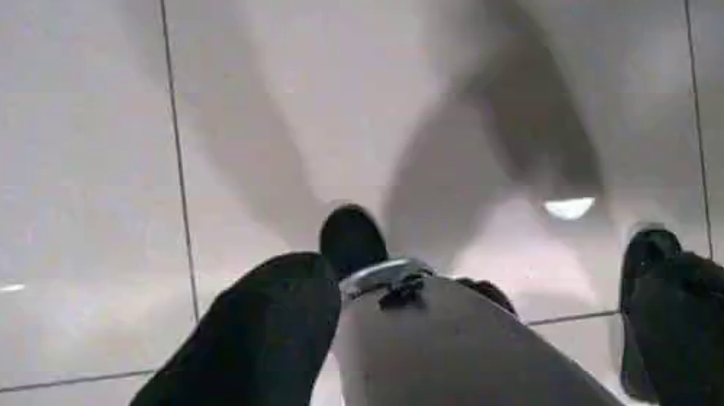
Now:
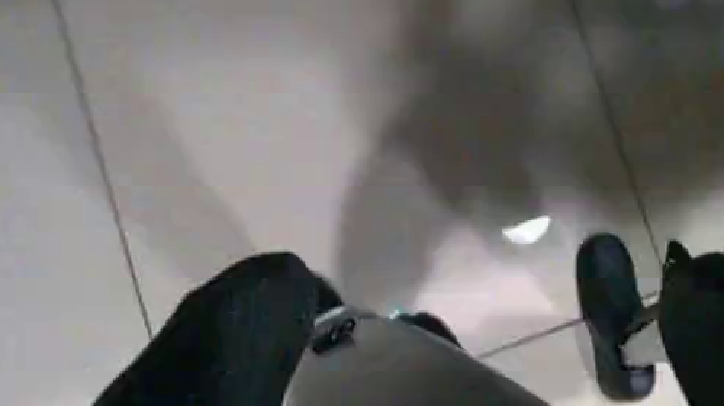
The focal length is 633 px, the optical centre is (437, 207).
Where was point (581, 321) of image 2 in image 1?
[617, 313]
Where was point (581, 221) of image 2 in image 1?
[640, 211]
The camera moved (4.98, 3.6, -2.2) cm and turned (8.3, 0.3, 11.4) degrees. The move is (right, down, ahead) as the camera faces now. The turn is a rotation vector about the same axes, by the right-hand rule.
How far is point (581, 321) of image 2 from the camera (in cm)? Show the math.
In image 1: (617, 313)
Lens distortion: small
With the camera's turn undone = (617, 313) rotated by (-8.3, -0.3, -11.4) degrees = (646, 370)
Parallax in x = 646 - 581 = 65 px
Pixels from centre = 646 - 437 = 209 px
Depth = (focal length * move right - pixels from centre * move ahead) / parallax = (633 * 4.98 - 209 * (-2.2)) / 65 = (3152.34 - (-459.8)) / 65 = 3612.14 / 65 = 55.6 cm
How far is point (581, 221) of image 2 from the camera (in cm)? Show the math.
In image 1: (640, 211)
Lens distortion: small
With the camera's turn undone = (640, 211) rotated by (-8.3, -0.3, -11.4) degrees = (644, 262)
Parallax in x = 644 - 581 = 63 px
Pixels from centre = 644 - 437 = 207 px
Depth = (focal length * move right - pixels from centre * move ahead) / parallax = (633 * 4.98 - 207 * (-2.2)) / 63 = (3152.34 - (-455.4)) / 63 = 3607.74 / 63 = 57.3 cm
